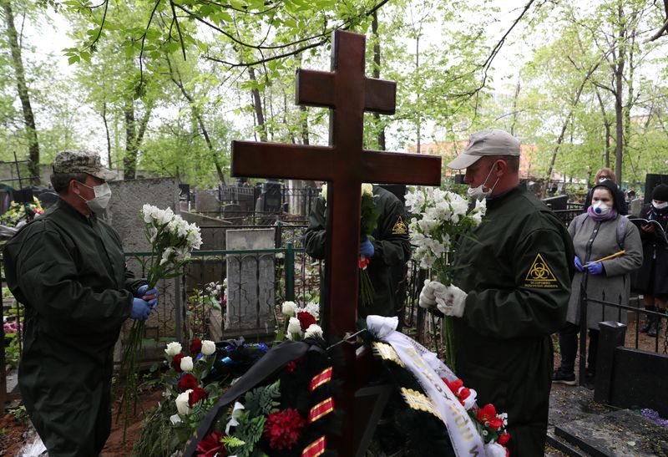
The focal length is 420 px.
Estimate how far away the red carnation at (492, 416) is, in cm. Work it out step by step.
Endpoints: (478, 416), (502, 416)
Real size ≈ 9.0 cm
Size in the image = 502 − 478 = 24 px
Distance = focal length × real size ÷ size in the image = 420 × 9.0 ÷ 24 = 157.5 cm
